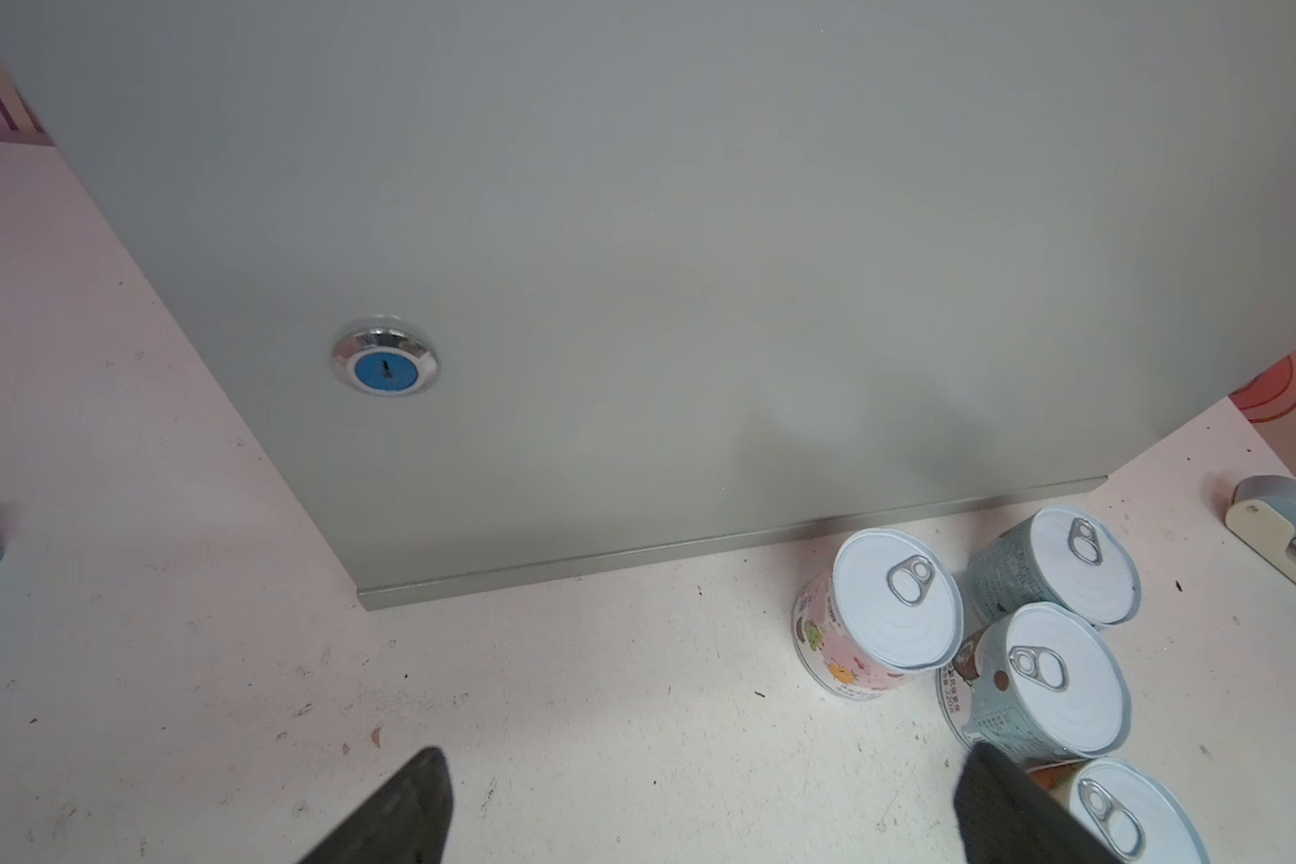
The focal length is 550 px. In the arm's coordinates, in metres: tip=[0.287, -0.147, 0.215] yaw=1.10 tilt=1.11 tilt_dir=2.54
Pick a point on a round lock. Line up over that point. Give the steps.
Round lock: at (381, 356)
Going straight down, the gripper lands at: (582, 856)
Error right in the picture ≈ -0.084 m
Error up in the picture ≈ 0.101 m
Picture right, in the arm's axes = (cos(yaw), sin(yaw)) = (cos(1.10), sin(1.10)) = (0.454, 0.891)
Picture up, in the arm's axes = (-sin(yaw), cos(yaw)) = (-0.891, 0.454)
Move = error right × picture right + error up × picture up = -0.084 × (0.454, 0.891) + 0.101 × (-0.891, 0.454) = (-0.128, -0.029) m
Target = tip + move = (0.287, -0.147) + (-0.128, -0.029) = (0.159, -0.176) m
Distance to move = √((-0.128)² + (-0.029)²) = 0.131 m
Lined up already (within 0.02 m)? 0.131 ≥ 0.02, so no
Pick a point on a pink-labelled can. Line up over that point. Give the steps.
Pink-labelled can: at (877, 616)
Going straight down, the gripper lands at: (582, 856)
Error right in the picture ≈ 0.133 m
Error up in the picture ≈ 0.095 m
Picture right, in the arm's axes = (cos(yaw), sin(yaw)) = (cos(1.10), sin(1.10)) = (0.454, 0.891)
Picture up, in the arm's axes = (-sin(yaw), cos(yaw)) = (-0.891, 0.454)
Move = error right × picture right + error up × picture up = 0.133 × (0.454, 0.891) + 0.095 × (-0.891, 0.454) = (-0.024, 0.162) m
Target = tip + move = (0.287, -0.147) + (-0.024, 0.162) = (0.263, 0.015) m
Distance to move = √((-0.024)² + 0.162²) = 0.164 m
Lined up already (within 0.02 m)? 0.164 ≥ 0.02, so no
